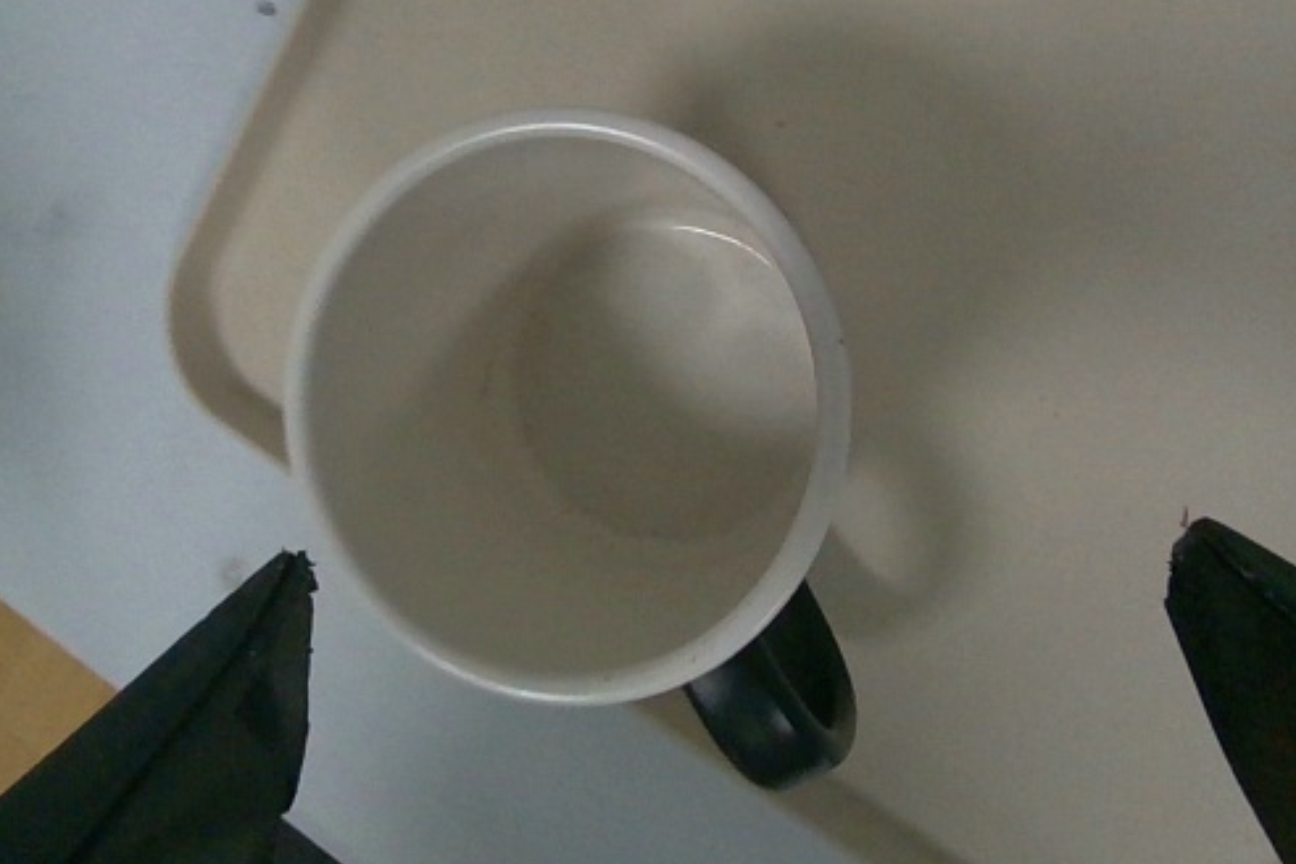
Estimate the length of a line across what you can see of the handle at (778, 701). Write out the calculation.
Real size ≈ 2.9 cm
Opposite edges: (718, 742), (843, 659)
Size in pixels = √((843 − 718)² + (742 − 659)²) = 150 px
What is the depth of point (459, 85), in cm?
26.8
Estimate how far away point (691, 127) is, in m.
0.252
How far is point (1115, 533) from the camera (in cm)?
22.3
